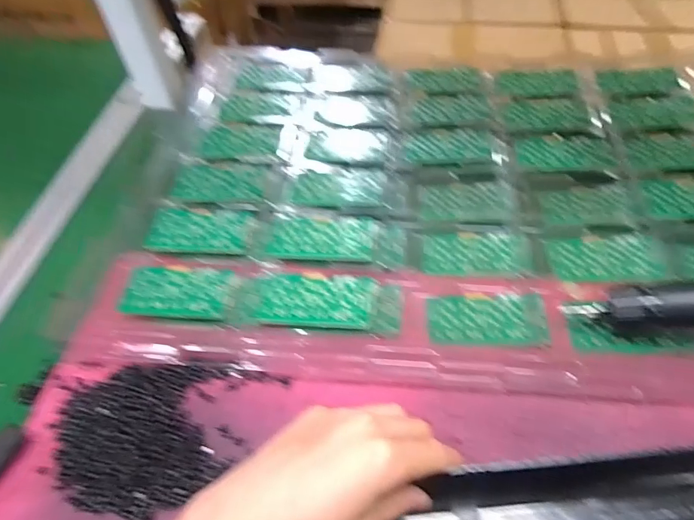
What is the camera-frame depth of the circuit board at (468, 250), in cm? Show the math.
Edges: (420, 252), (528, 252)
Actual size across the line of sight ≈ 9.9 cm
Size in pixels = 528 − 420 = 108 px
Focal length ≈ 460 px
Distance from the camera = focal length × actual size ÷ size in pixels = 460 × 9.9 ÷ 108 = 42.2 cm
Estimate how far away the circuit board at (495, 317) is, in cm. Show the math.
Edges: (427, 321), (546, 321)
Actual size across the line of sight ≈ 9.8 cm
Size in pixels = 546 − 427 = 119 px
Distance from the camera = focal length × actual size ÷ size in pixels = 460 × 9.8 ÷ 119 = 37.9 cm
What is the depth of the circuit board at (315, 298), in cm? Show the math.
Edges: (256, 295), (377, 300)
Actual size across the line of sight ≈ 10.0 cm
Size in pixels = √((377 − 256)² + (300 − 295)²) = 121 px
Distance from the camera = focal length × actual size ÷ size in pixels = 460 × 10.0 ÷ 121 = 38.0 cm
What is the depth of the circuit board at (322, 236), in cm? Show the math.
Edges: (268, 235), (376, 241)
Actual size across the line of sight ≈ 10.0 cm
Size in pixels = √((376 − 268)² + (241 − 235)²) = 108 px
Distance from the camera = focal length × actual size ÷ size in pixels = 460 × 10.0 ÷ 108 = 42.6 cm
